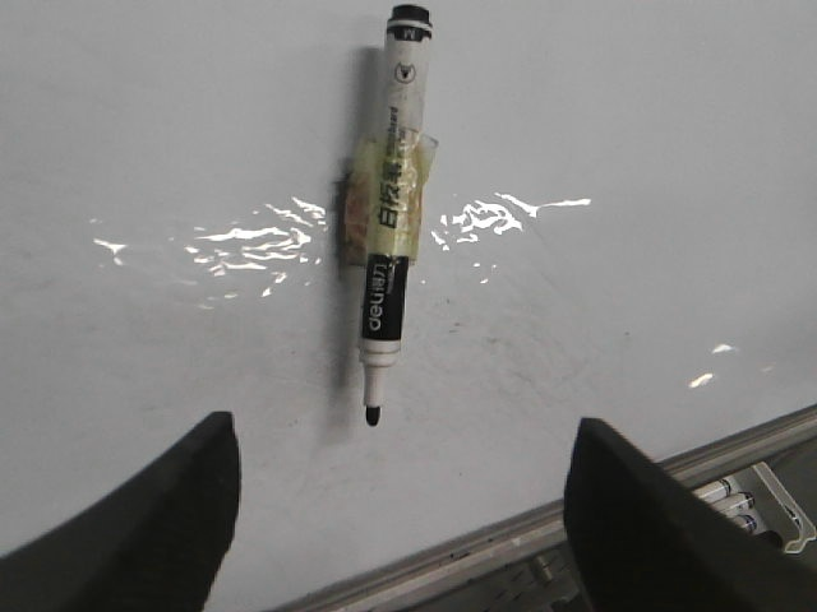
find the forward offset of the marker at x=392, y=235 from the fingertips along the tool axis 3.9 in
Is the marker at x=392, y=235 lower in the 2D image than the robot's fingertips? no
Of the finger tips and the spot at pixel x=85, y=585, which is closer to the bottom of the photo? the spot at pixel x=85, y=585
